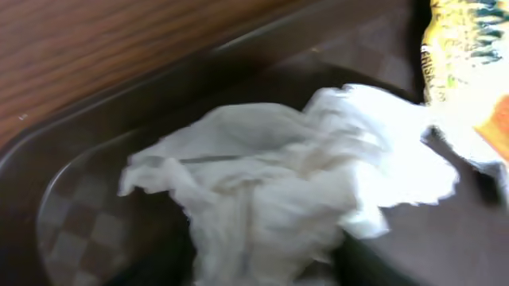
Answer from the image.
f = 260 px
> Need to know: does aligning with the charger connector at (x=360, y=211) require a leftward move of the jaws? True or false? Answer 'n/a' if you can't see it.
n/a
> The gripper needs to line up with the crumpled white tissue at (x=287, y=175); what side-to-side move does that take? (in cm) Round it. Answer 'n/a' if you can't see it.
I'd say 1 cm right.
